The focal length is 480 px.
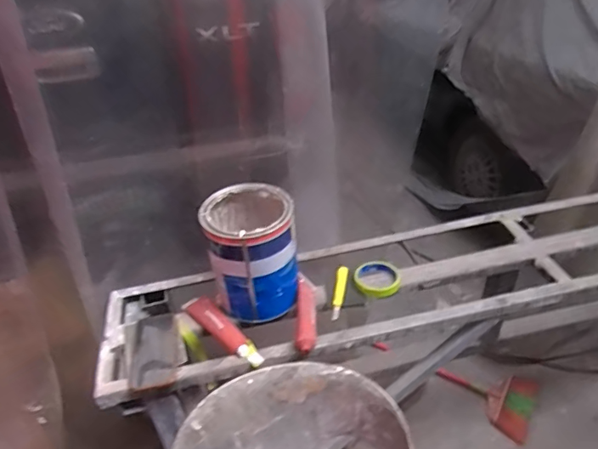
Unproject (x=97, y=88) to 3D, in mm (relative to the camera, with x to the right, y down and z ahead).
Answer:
(-456, -308, 1077)

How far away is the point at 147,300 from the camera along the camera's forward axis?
3.366ft

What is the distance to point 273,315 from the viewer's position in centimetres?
92.4

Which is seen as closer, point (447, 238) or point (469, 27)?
point (447, 238)

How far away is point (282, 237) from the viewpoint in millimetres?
834

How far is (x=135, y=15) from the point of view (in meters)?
0.897

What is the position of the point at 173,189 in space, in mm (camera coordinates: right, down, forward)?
(-504, -142, 1919)

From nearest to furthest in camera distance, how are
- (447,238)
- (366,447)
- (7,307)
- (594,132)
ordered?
(447,238)
(594,132)
(366,447)
(7,307)

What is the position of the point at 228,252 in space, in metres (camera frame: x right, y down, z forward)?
(-0.124, 0.050, 0.842)

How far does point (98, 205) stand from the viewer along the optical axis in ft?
6.035

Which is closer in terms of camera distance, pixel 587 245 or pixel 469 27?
pixel 587 245

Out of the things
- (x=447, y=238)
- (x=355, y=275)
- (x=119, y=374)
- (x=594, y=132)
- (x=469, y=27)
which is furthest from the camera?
(x=469, y=27)

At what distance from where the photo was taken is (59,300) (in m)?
1.770

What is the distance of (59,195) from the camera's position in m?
0.876

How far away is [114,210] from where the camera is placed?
188.1cm

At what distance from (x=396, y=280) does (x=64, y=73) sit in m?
1.342

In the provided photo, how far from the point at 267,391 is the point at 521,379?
1.275 m

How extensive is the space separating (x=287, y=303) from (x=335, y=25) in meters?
0.542

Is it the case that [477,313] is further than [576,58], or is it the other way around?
[576,58]

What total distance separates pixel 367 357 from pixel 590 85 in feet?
4.181

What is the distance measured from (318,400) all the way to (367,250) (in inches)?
15.44

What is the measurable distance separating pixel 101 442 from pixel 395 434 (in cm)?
108.7

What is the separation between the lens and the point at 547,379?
1.699m
